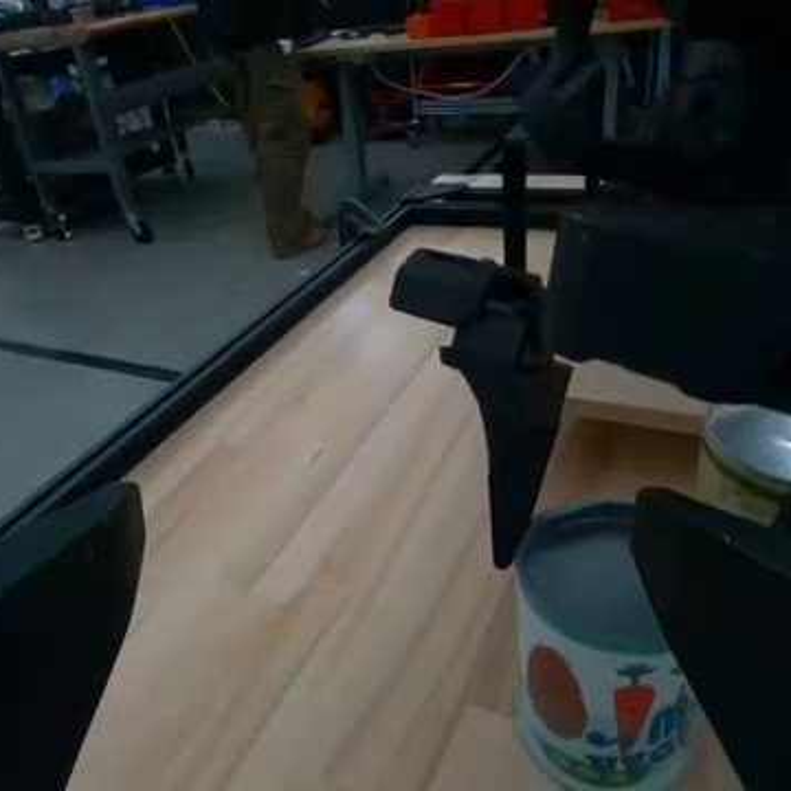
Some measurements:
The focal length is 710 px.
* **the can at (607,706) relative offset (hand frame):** right by 7.1 centimetres, then down by 10.5 centimetres, then forward by 7.5 centimetres
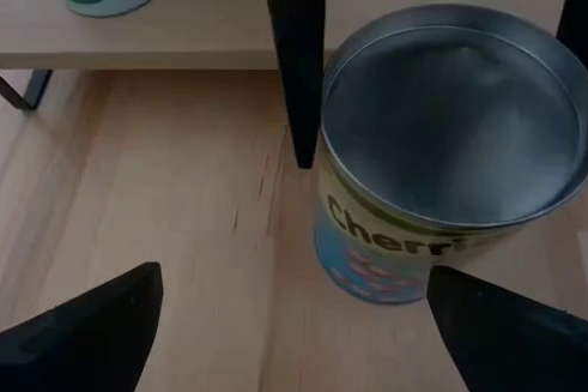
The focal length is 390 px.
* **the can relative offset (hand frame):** right by 3.8 centimetres, then up by 4.5 centimetres, then forward by 0.1 centimetres
